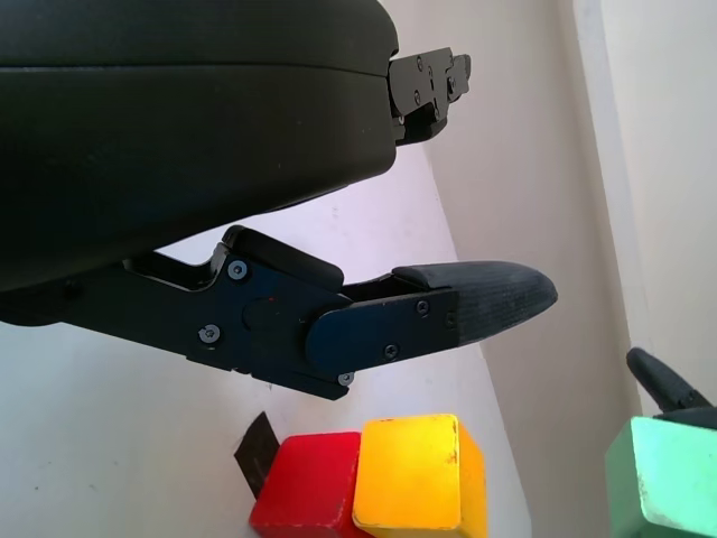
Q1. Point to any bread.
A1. I can't spot any bread.

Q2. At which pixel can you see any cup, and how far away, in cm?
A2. No cup in view, so I can't say.

